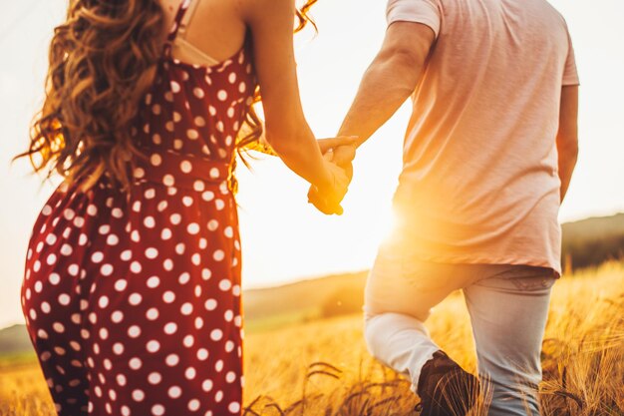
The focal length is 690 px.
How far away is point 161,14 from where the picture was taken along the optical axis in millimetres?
1444

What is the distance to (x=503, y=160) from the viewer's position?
7.50 feet

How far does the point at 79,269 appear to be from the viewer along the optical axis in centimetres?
147

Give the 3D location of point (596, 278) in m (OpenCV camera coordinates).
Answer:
(2.22, 0.55, 5.35)

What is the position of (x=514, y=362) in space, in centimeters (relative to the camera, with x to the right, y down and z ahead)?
(69, 52, 233)

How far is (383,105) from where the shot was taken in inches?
95.2

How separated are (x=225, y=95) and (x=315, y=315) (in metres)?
10.9

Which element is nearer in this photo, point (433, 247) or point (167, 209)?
point (167, 209)

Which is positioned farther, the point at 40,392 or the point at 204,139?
the point at 40,392

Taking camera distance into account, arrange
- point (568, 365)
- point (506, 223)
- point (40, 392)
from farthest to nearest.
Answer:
1. point (40, 392)
2. point (568, 365)
3. point (506, 223)

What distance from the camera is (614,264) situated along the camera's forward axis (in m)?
5.74

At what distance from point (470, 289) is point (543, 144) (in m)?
0.56

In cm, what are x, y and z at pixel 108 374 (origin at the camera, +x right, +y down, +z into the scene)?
(-43, 35, 144)

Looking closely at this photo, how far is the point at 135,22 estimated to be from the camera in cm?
141

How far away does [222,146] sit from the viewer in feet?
5.07

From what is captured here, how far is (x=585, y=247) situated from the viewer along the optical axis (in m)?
12.1

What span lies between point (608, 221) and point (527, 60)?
453 inches

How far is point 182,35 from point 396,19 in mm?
1092

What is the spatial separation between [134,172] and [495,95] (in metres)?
1.34

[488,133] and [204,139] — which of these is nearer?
[204,139]

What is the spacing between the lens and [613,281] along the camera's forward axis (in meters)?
4.66

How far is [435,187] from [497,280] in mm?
388

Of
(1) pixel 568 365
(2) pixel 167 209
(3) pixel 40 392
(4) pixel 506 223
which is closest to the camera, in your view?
(2) pixel 167 209
